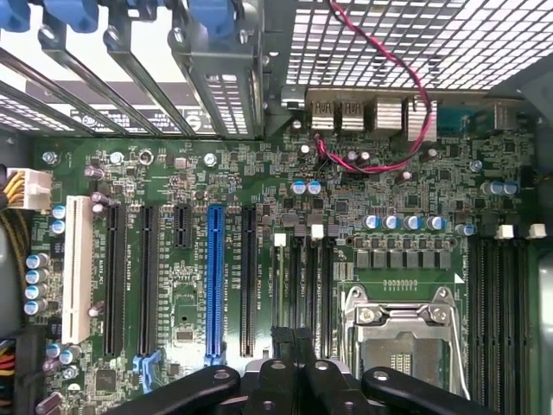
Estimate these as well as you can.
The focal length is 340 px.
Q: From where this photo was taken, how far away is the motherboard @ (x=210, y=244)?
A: Roughly 0.207 metres.
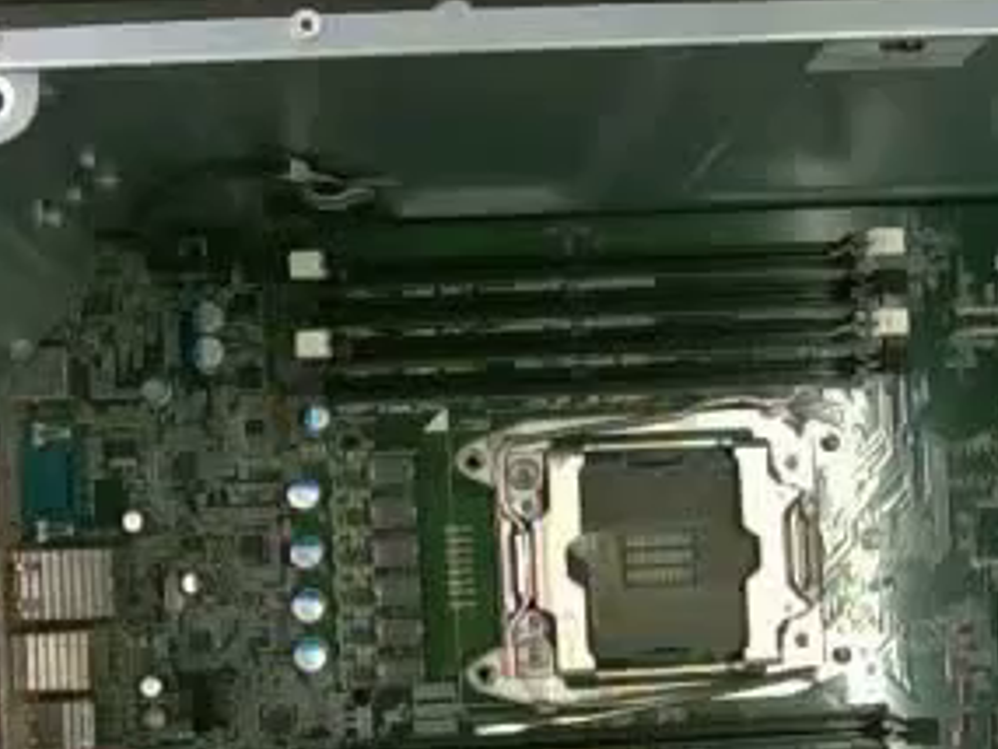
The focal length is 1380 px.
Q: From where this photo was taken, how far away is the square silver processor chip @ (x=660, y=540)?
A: Roughly 0.360 metres.
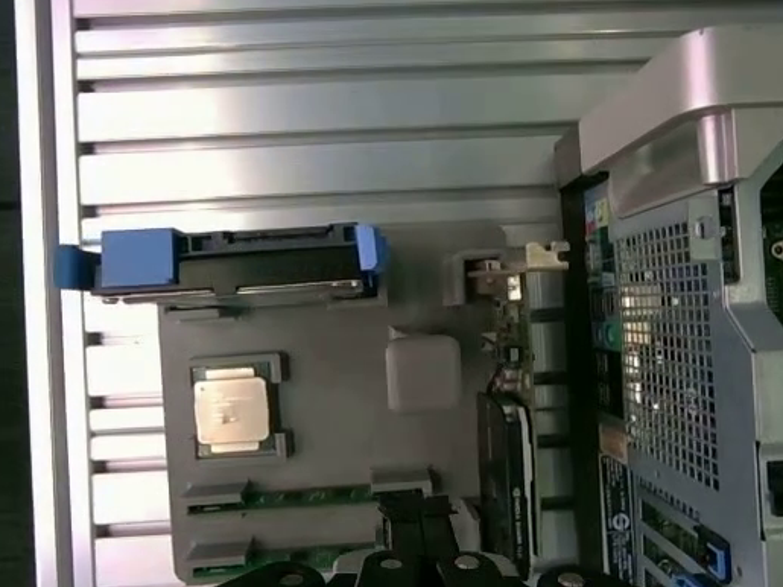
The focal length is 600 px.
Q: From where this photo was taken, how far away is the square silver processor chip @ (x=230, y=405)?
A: Roughly 0.352 metres.
